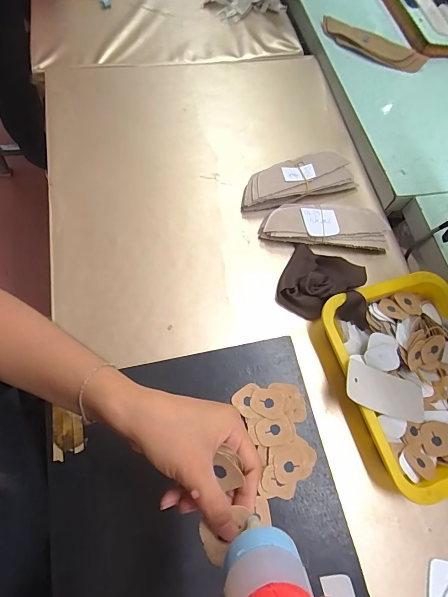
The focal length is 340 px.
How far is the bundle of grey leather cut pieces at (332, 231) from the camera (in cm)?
52.7
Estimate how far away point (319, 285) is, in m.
0.467
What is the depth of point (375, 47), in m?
0.672
